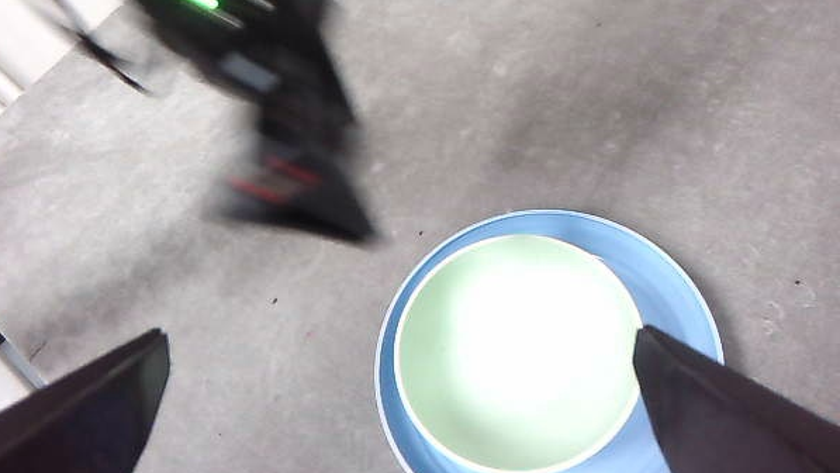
For alignment with the green bowl near 517,380, how should the TCP move across and up or down in its own frame? Tell me briefly.
You'd go 2.6in to the right and 6.4in down.

If the end effector travels 12in straight along where it's pointed, does it stop short of the green bowl near 517,380?
No.

